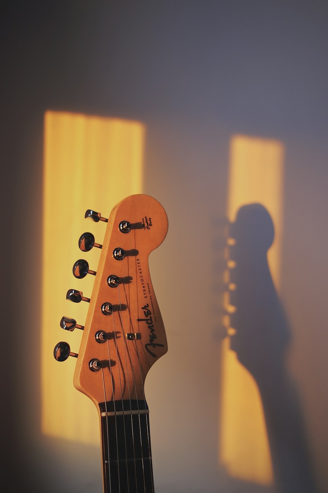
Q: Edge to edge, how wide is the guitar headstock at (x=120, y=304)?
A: 3.1 inches
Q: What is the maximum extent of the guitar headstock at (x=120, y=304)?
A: 7.0 inches
